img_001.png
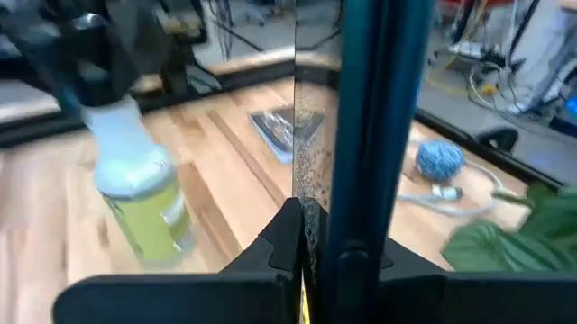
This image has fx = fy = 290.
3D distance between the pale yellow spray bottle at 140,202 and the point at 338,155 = 26.4 centimetres
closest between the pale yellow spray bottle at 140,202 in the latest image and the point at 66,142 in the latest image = The pale yellow spray bottle at 140,202 in the latest image
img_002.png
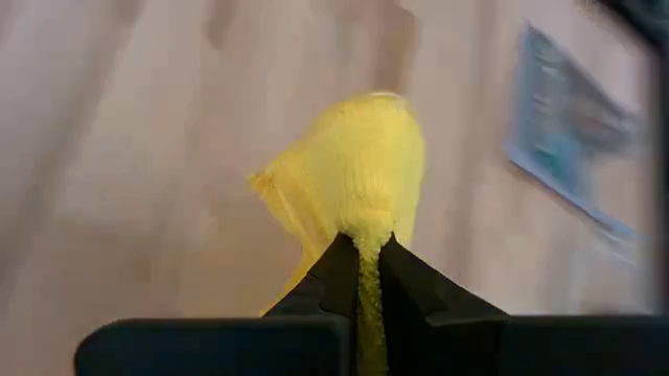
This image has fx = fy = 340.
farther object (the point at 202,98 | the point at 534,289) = The point at 534,289
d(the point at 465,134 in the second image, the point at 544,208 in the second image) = 11.9 centimetres
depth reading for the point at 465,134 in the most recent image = 28.6 centimetres
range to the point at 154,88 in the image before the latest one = 66.2 centimetres
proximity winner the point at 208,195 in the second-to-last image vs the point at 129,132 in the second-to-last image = The point at 129,132 in the second-to-last image
